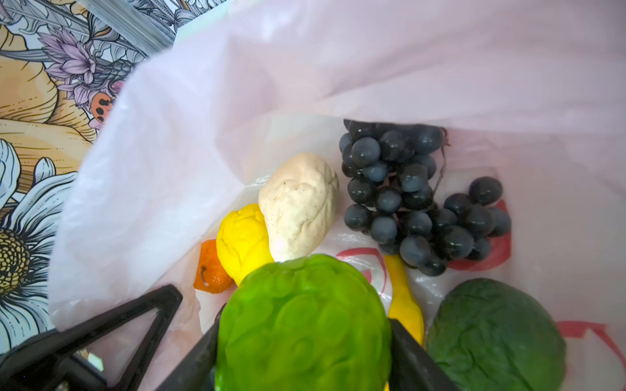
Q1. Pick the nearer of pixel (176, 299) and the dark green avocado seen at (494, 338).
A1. dark green avocado seen at (494, 338)

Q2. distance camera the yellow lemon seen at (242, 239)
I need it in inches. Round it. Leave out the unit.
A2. 7

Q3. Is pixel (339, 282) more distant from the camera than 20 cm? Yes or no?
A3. no

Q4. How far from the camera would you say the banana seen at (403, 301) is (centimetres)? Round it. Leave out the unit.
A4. 15

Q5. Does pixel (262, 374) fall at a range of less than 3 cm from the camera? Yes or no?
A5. no

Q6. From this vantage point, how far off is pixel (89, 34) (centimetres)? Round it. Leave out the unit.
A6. 40

